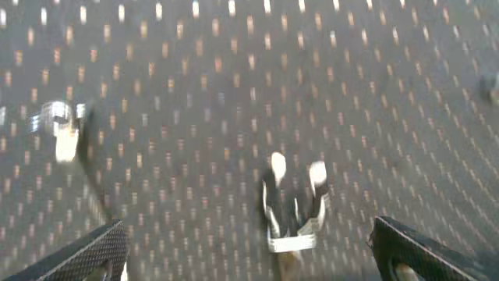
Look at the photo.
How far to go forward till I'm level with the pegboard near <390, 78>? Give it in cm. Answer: 14.8 centimeters
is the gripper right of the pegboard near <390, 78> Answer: nope
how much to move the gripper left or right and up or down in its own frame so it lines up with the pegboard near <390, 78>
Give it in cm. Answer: right by 11.3 centimeters, up by 2.8 centimeters
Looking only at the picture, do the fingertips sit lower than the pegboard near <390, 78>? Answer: yep
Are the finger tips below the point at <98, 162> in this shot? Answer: yep
